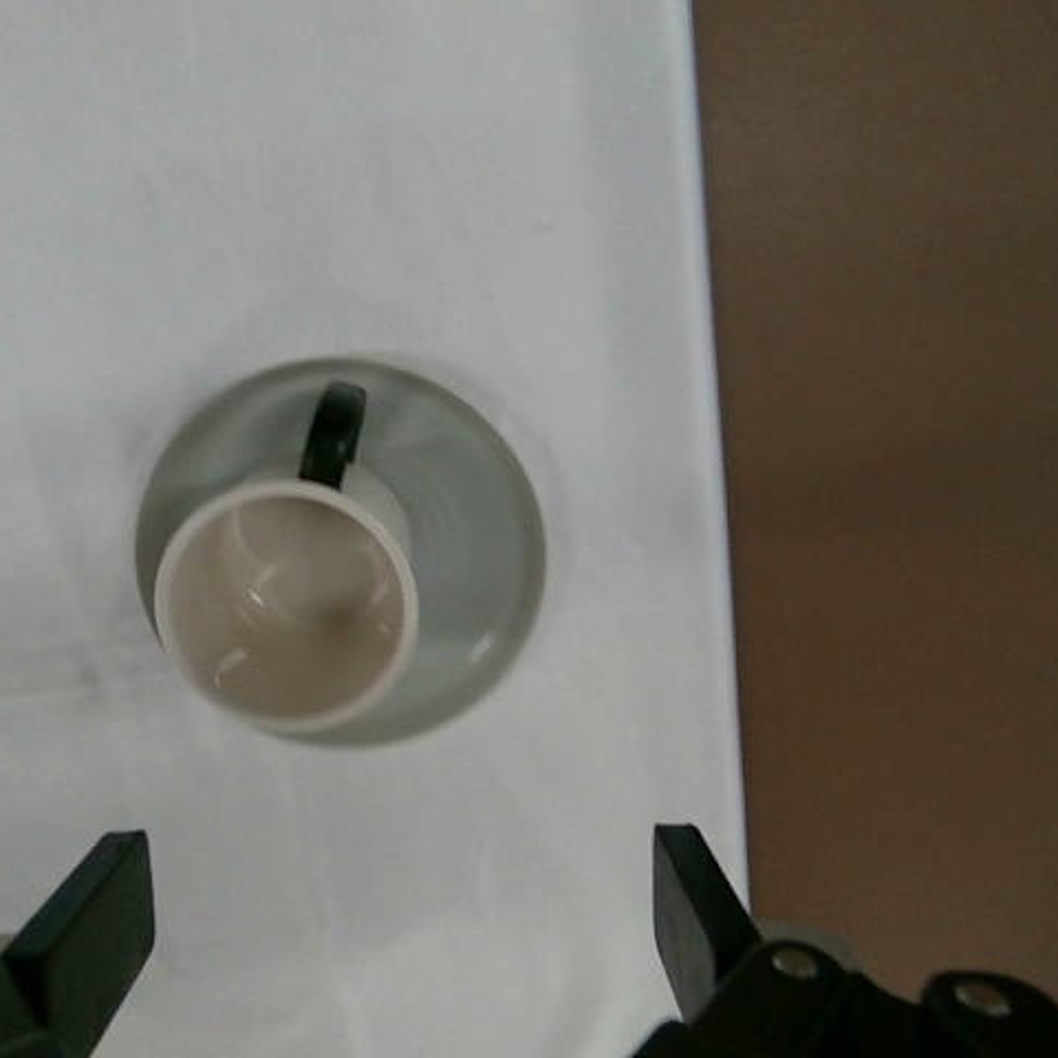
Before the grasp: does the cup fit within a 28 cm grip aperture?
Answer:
Yep.
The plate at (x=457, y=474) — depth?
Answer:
37 cm.
